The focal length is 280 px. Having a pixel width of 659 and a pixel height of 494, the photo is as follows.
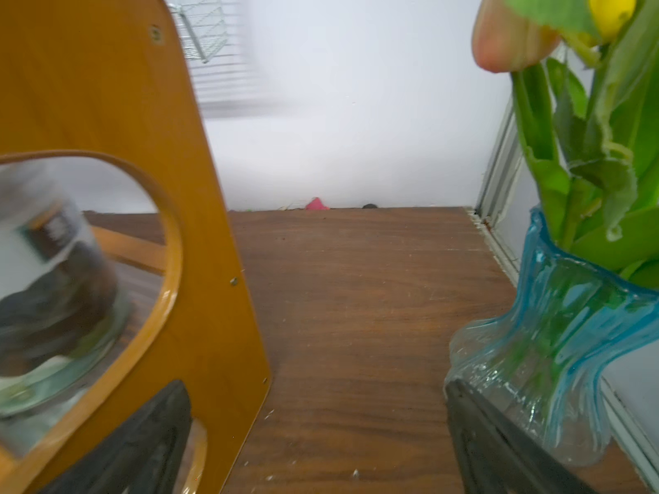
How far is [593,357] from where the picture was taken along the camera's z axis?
17.8 cm

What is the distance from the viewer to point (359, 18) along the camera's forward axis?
1.247 feet

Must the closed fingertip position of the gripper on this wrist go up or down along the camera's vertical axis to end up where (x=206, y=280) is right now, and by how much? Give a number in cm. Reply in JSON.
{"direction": "up", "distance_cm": 2.9}

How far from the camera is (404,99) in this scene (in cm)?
43.8

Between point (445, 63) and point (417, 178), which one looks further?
point (417, 178)

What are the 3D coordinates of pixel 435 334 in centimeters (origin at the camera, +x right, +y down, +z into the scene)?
(12.5, 9.7, 33.9)

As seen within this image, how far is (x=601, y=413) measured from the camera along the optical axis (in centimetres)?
19.0

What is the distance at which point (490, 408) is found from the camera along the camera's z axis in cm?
8.0

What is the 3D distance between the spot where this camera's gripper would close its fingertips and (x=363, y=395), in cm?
21.6

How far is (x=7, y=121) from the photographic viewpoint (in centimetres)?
7.1

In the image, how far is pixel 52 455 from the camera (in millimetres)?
101

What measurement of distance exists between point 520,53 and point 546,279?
0.118 m

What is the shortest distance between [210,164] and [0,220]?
8.7cm

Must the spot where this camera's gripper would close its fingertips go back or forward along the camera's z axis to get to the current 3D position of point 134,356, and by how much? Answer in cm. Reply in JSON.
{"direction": "forward", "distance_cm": 3.3}

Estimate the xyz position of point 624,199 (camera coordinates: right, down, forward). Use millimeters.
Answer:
(115, -17, 115)

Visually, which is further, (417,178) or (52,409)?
(417,178)

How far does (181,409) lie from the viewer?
0.303 feet

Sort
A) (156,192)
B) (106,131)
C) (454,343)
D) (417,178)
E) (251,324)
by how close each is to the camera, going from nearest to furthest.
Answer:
(106,131)
(156,192)
(251,324)
(454,343)
(417,178)

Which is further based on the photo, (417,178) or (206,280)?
(417,178)

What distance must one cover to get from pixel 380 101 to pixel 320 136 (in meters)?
0.109

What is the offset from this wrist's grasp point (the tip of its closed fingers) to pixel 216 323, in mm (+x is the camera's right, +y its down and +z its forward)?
(-71, -1, 86)

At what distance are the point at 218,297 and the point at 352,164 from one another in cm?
38.2

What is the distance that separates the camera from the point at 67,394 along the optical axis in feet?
0.453

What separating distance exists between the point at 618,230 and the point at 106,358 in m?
0.265

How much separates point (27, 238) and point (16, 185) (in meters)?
0.021

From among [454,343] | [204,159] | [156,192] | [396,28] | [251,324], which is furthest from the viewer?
[396,28]

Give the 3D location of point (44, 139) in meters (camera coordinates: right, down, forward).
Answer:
(-0.088, -0.031, 0.079)
